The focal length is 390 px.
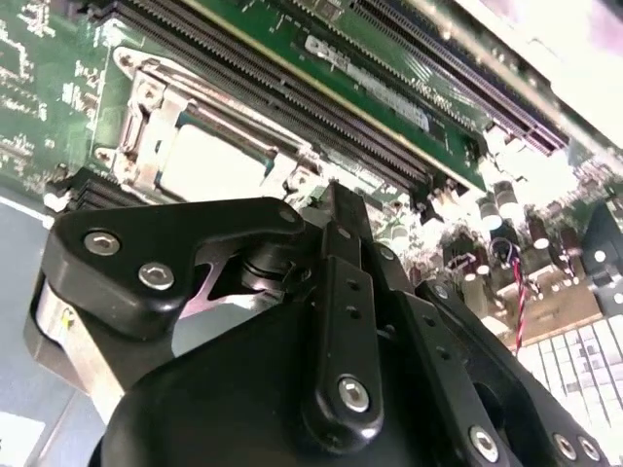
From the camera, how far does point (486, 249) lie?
188 millimetres

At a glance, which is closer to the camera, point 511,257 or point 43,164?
point 511,257

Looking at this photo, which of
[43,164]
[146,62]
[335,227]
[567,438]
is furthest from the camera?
[43,164]

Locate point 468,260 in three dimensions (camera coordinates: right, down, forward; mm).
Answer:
(75, 14, 183)

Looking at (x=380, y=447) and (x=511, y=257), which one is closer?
(x=380, y=447)

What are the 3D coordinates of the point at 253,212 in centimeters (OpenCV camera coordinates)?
(-1.5, -0.5, 10.6)

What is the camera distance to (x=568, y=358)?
0.234 m

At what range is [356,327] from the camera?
7.8cm

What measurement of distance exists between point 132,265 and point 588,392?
0.881ft

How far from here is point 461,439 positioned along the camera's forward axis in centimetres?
6.2

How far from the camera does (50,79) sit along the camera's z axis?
0.156 m

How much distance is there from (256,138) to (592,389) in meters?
0.240

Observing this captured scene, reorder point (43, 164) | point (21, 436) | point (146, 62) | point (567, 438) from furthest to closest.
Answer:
1. point (43, 164)
2. point (21, 436)
3. point (146, 62)
4. point (567, 438)

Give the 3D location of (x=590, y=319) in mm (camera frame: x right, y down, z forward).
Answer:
(118, 37, 161)

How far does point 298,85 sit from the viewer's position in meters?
0.138

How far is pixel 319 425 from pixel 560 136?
12.8 cm

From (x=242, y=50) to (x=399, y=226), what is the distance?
10.5cm

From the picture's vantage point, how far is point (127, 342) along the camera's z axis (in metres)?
0.069

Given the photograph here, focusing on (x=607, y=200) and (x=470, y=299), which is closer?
(x=607, y=200)

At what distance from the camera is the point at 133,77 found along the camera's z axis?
14.5 cm

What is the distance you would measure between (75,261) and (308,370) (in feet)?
0.147

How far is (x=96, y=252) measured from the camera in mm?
70

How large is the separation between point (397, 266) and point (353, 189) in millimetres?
62
